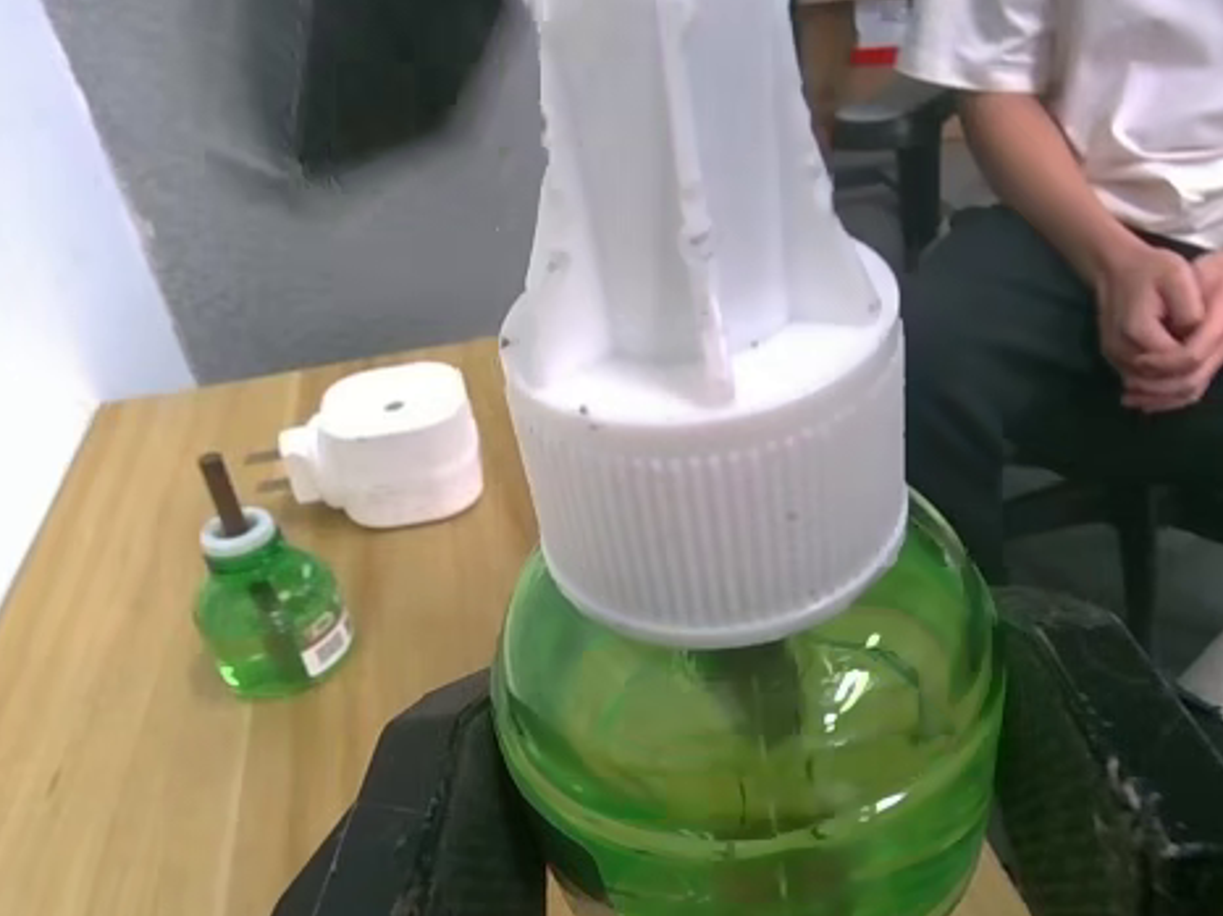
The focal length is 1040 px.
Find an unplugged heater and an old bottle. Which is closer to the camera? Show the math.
Unplugged heater: at (389, 447), depth ~ 37.6 cm
Old bottle: at (271, 602), depth ~ 31.4 cm
Depths: 31.4 < 37.6
Answer: old bottle
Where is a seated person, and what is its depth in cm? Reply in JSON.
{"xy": [1192, 213], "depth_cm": 85.2}
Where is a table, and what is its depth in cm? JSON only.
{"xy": [38, 872], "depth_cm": 27.9}
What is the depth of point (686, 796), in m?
0.07
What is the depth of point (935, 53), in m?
0.87
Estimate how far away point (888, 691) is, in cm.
7.4
